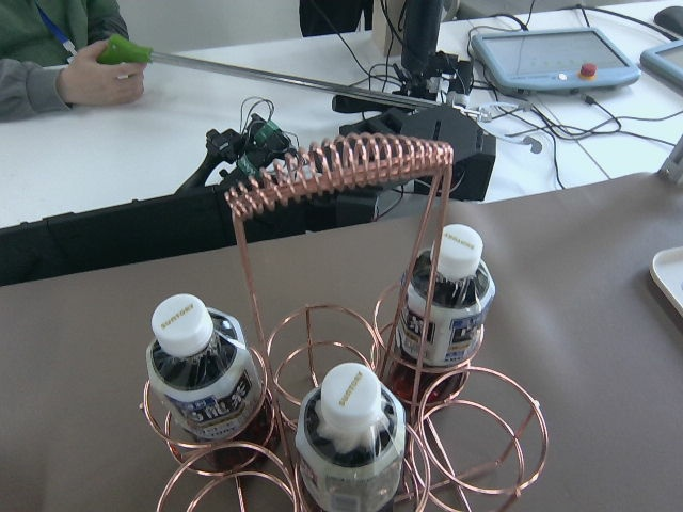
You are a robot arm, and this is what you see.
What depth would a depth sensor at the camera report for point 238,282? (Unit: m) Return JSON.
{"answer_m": 0.557}
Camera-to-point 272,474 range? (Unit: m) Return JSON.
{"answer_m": 0.423}
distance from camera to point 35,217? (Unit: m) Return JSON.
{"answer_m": 0.769}
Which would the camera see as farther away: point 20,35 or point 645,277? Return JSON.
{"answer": "point 20,35"}
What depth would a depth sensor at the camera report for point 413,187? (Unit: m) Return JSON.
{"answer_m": 0.756}
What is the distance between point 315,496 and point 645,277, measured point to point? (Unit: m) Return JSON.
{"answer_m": 0.468}
